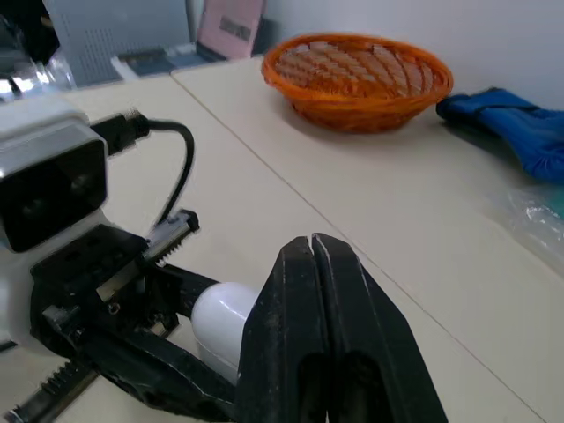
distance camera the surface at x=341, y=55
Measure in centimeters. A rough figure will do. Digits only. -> 61
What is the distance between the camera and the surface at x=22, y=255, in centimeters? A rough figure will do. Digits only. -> 13
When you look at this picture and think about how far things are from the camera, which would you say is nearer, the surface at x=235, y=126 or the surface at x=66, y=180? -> surface at x=66, y=180
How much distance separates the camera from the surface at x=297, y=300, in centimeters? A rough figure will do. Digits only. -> 7
